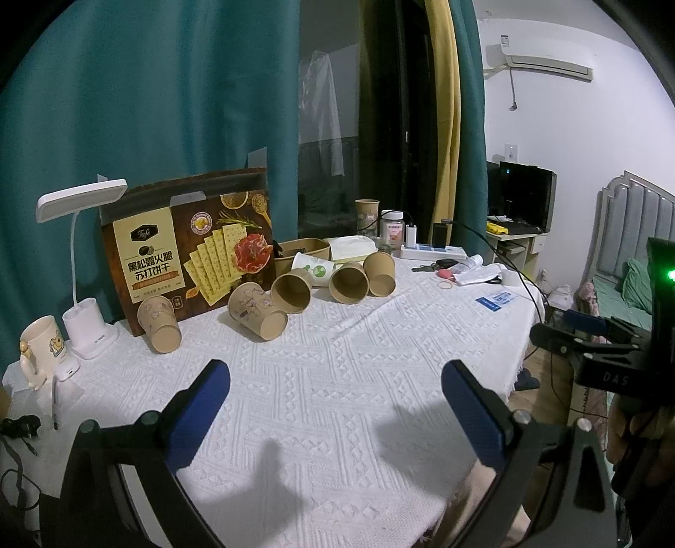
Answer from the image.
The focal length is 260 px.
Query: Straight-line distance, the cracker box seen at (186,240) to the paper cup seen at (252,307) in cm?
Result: Best guess: 18.0cm.
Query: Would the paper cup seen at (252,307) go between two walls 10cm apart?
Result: yes
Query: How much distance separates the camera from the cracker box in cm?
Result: Around 40.5cm.
